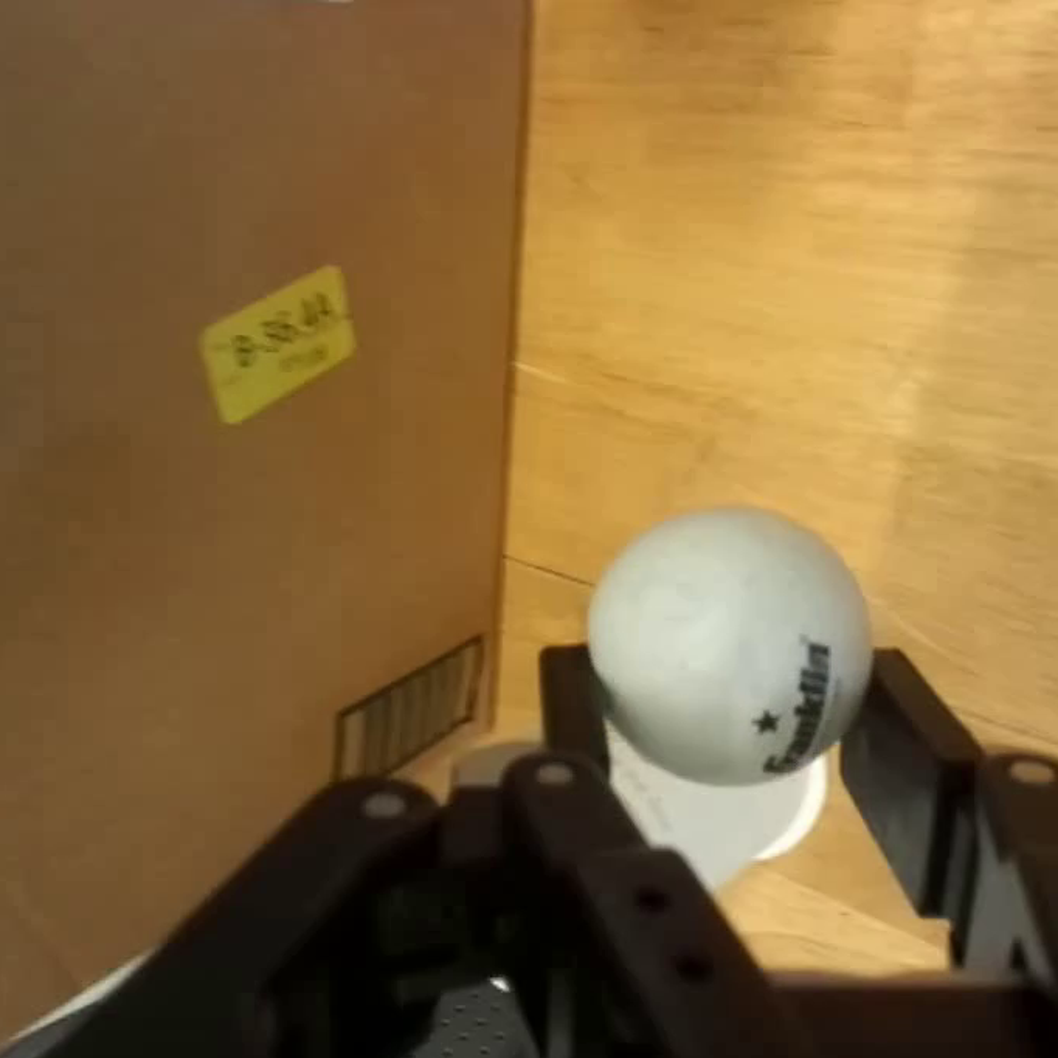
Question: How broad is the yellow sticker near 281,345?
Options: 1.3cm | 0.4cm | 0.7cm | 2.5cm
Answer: 2.5cm

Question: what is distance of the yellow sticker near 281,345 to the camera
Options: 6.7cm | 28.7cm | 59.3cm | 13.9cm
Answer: 28.7cm

